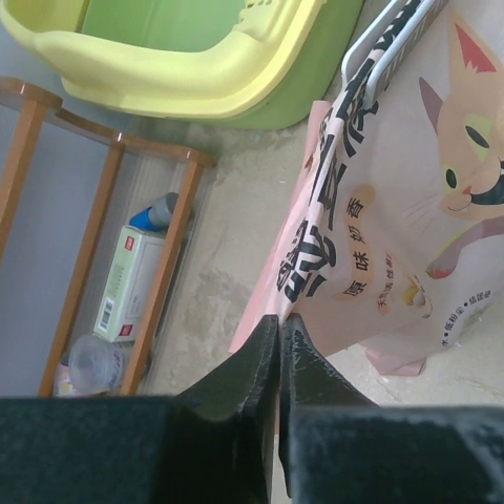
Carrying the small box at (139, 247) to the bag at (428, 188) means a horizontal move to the right in the frame.
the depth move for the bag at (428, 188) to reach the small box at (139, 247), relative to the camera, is farther
